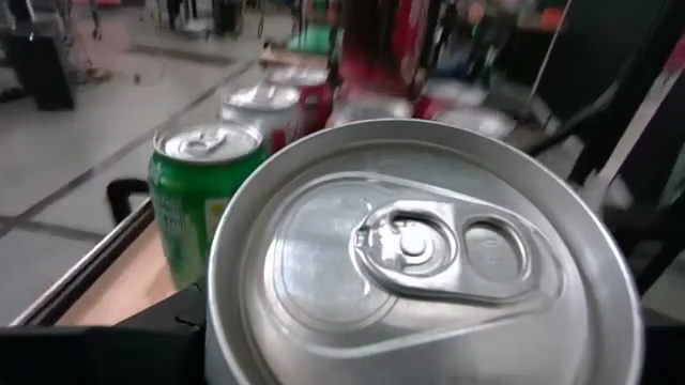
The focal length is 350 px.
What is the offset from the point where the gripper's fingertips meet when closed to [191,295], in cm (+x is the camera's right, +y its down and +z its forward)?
(-4.0, 0.1, -4.2)

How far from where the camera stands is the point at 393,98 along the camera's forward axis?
27.4cm

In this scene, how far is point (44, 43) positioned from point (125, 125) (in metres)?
0.818

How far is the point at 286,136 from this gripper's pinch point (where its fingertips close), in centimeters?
14.8

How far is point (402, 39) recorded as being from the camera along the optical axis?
0.263 meters

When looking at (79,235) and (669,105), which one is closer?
(79,235)

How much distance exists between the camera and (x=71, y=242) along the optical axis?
5.351 feet

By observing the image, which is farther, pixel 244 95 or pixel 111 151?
pixel 111 151

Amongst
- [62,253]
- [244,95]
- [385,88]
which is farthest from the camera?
[62,253]

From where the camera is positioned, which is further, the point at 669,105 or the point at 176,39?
the point at 176,39

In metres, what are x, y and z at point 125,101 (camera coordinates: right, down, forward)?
(-2.024, -0.873, 3.176)

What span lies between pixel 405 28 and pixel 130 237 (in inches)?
18.94

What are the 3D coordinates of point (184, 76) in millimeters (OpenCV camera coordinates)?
(-1850, -1376, 3981)

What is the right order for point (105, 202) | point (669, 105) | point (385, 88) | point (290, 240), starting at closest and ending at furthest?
point (290, 240)
point (385, 88)
point (105, 202)
point (669, 105)

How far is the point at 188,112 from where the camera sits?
10.160 feet

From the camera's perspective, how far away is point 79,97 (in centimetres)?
312.6

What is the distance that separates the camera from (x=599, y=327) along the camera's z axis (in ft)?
0.189

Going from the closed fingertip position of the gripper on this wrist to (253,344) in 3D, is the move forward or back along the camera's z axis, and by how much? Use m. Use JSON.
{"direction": "back", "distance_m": 0.052}

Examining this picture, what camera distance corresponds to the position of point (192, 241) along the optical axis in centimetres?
17.9

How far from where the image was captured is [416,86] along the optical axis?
29.5cm

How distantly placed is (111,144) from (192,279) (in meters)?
2.821

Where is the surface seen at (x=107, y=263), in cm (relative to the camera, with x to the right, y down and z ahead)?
(-32.2, 9.3, 46.6)

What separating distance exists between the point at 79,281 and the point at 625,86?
0.837 m

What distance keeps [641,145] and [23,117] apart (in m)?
4.730

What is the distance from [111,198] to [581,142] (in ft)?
2.744

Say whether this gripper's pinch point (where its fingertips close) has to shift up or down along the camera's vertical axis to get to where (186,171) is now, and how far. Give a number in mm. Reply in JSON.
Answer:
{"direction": "up", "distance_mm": 30}

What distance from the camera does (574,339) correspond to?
0.061 meters
